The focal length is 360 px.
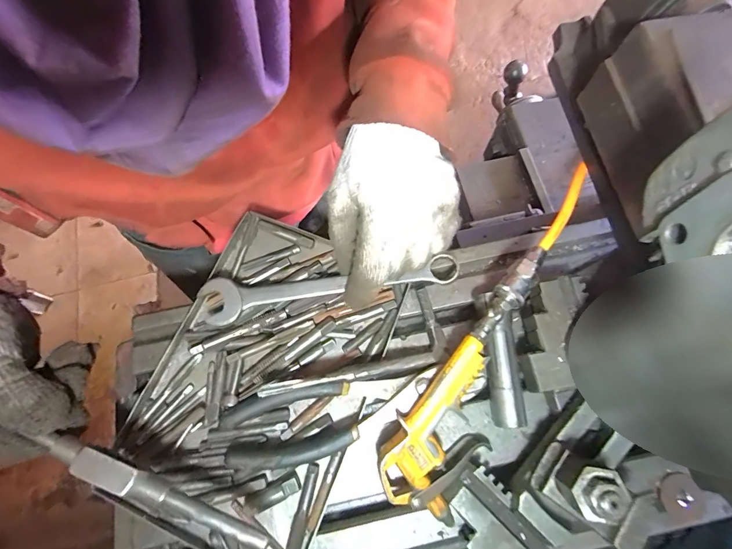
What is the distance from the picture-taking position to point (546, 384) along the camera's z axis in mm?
259

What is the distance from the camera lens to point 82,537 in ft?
3.444

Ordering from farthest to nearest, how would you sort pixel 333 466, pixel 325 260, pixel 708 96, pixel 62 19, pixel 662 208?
pixel 325 260, pixel 333 466, pixel 708 96, pixel 662 208, pixel 62 19

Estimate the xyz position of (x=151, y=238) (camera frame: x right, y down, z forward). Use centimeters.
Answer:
(-22.6, -3.8, 37.5)

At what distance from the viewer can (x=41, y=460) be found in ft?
3.436

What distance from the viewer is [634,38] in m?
0.235

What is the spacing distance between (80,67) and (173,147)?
94 mm

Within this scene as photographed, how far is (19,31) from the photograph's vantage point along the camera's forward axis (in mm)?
150

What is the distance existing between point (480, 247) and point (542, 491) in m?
0.197

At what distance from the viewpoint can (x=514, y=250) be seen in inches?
13.36

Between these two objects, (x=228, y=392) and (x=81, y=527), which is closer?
(x=228, y=392)

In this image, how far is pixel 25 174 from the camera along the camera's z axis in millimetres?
221

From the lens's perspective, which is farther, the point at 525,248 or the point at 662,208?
the point at 525,248

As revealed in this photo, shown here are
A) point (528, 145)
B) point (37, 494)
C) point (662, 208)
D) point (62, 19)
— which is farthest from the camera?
point (37, 494)

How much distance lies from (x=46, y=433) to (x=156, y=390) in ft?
0.243

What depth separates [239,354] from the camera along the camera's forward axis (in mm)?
293

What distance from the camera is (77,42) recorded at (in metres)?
0.161

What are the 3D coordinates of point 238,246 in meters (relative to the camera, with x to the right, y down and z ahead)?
(-0.121, -0.027, 0.338)

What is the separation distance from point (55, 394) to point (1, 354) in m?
0.041

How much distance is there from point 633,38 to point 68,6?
1.039 feet

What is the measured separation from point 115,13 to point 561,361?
0.326 metres

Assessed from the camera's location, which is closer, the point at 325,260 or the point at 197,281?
the point at 325,260

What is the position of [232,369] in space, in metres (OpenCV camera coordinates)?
(-0.109, 0.078, 0.293)
